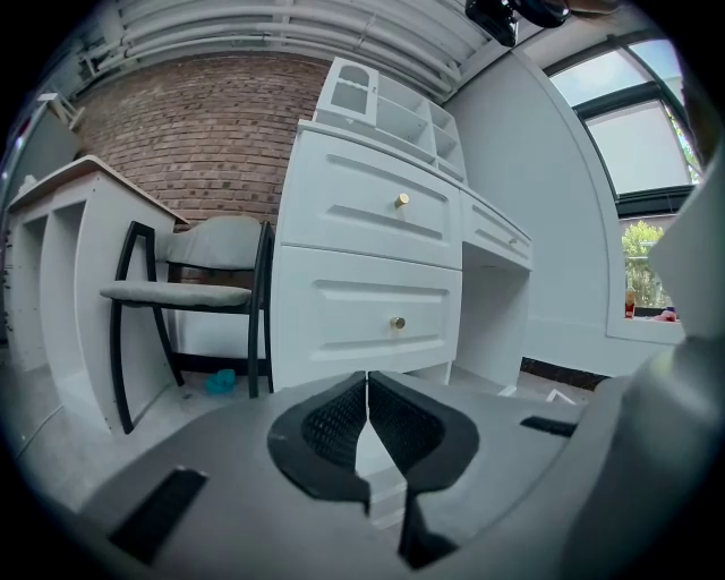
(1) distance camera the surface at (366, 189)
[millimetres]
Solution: 275mm
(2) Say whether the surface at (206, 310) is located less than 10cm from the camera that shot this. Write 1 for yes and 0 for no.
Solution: 0
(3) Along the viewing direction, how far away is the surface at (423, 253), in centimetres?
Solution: 32.3cm
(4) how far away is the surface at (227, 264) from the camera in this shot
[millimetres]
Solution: 588mm
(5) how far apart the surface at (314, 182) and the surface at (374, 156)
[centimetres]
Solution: 13.4cm
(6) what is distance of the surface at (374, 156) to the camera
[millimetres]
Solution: 278mm
